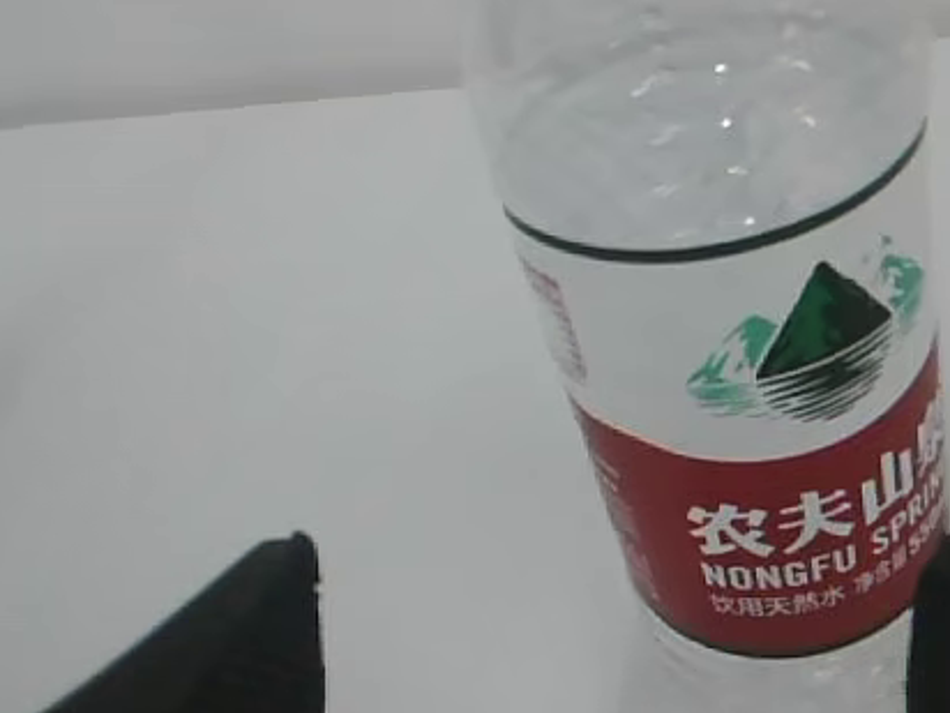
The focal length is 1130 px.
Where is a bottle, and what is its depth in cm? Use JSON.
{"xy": [697, 42], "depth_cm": 13.8}
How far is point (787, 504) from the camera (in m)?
0.18
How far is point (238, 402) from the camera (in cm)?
35.1
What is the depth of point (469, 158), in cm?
43.5
